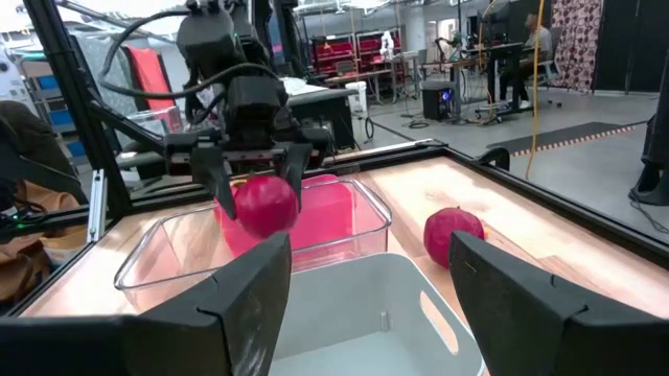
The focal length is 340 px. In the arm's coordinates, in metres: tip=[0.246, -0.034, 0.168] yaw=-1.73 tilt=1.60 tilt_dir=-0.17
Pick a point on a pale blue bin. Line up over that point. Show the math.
Pale blue bin: at (360, 312)
Going straight down, the gripper lands: below the image
Error right in the image ~ -0.012 m
Error up in the image ~ 0.154 m
Image right, in the arm's axes = (cos(yaw), sin(yaw)) = (cos(-1.73), sin(-1.73)) = (-0.159, -0.987)
Image up, in the arm's axes = (-sin(yaw), cos(yaw)) = (0.987, -0.159)
Move = error right * image right + error up * image up = -0.012 * (-0.159, -0.987) + 0.154 * (0.987, -0.159) = (0.154, -0.013) m
New position = tip + move = (0.246, -0.034) + (0.154, -0.013) = (0.400, -0.047) m
Length of the move = sqrt(0.154**2 + (-0.013)**2) = 0.155 m
Already lined up (within 0.02 m)? 0.155 >= 0.02, so no
